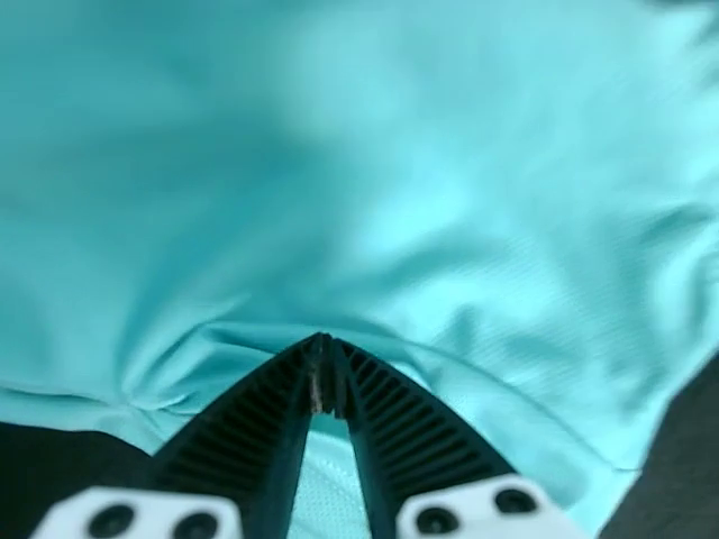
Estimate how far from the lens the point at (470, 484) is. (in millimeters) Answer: Looks like 80 millimeters.
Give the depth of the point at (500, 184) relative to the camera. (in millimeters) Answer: The depth is 145 millimeters.
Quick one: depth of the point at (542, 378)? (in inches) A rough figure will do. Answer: I'd estimate 6 inches.
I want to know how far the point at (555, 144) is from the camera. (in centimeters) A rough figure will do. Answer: 14 centimeters.
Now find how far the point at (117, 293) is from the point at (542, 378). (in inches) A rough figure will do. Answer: Roughly 5 inches in a straight line.
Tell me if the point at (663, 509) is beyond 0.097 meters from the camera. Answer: Yes
